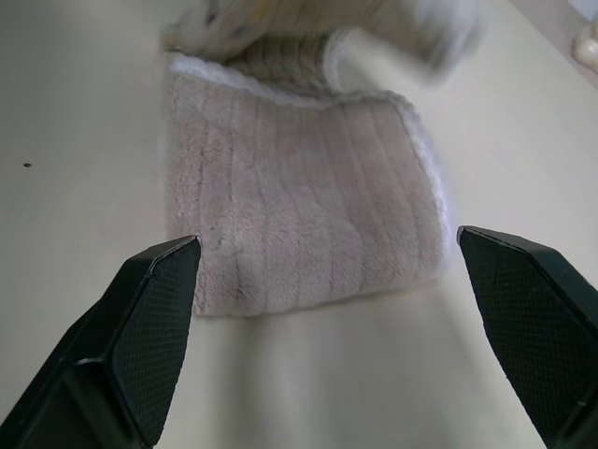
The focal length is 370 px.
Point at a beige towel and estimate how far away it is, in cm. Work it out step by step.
Location: (312, 195)
Endpoints: (168, 190), (435, 157)
Size in the image = sqrt((435 - 168)^2 + (190 - 157)^2) = 269 px
Actual size: about 12.0 cm
Depth = focal length * actual size / size in the image = 370 * 12.0 / 269 = 16.5 cm
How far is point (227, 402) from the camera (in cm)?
12.0
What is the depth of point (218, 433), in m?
0.114
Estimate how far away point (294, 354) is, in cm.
13.3
